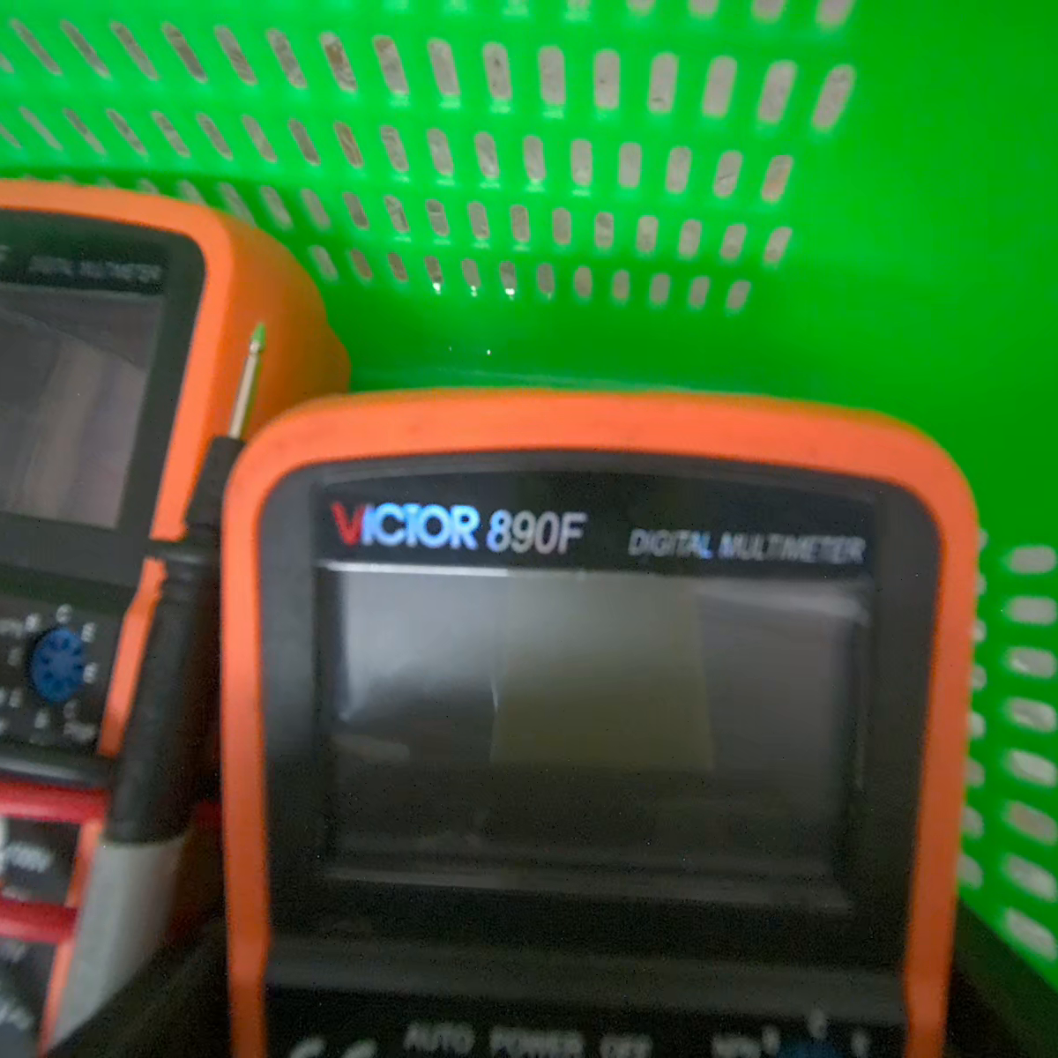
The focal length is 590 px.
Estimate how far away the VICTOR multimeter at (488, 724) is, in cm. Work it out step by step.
True span ≈ 7.9 cm
Opposite edges: (223, 724), (964, 724)
Span in the image = 964 - 223 = 741 px
Distance from the camera = focal length × true span / span in the image = 590 × 7.9 / 741 = 6.3 cm
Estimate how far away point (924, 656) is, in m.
0.062
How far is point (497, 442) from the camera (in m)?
0.062
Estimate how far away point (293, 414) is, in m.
0.063
